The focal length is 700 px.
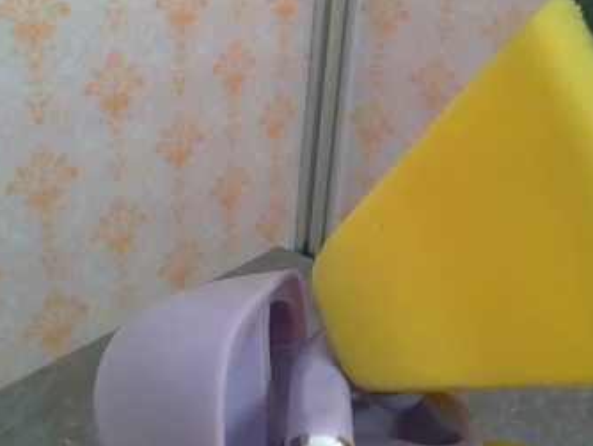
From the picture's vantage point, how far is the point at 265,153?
766 millimetres

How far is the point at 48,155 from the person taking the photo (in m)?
0.549

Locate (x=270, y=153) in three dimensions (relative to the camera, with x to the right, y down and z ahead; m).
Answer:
(-0.026, -0.076, 0.772)

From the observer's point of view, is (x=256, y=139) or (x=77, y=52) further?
(x=256, y=139)

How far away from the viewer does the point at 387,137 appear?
0.775 metres

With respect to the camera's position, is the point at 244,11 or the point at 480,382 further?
the point at 244,11

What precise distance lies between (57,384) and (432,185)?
22.50 inches

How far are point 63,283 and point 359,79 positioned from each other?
381mm

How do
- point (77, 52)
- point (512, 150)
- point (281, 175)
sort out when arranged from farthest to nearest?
point (281, 175) → point (77, 52) → point (512, 150)

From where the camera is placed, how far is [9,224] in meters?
0.539

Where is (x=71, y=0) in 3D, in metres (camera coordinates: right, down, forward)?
(-0.161, -0.160, 0.524)

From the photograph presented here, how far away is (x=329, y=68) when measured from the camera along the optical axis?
2.527ft

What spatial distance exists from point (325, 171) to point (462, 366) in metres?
0.757

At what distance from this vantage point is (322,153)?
2.656 ft

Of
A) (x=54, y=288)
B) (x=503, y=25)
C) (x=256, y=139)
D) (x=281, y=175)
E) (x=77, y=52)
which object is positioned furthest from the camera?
(x=281, y=175)

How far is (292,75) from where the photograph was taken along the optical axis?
762 mm

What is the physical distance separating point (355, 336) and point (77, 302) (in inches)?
22.70

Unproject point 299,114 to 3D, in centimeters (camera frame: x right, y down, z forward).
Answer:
(0.5, -12.2, 79.4)

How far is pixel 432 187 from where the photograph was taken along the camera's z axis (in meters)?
0.065

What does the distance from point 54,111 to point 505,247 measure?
52.5 centimetres

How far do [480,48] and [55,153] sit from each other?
1.333ft

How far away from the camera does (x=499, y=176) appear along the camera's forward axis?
6.0cm

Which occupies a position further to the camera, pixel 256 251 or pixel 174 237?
pixel 256 251
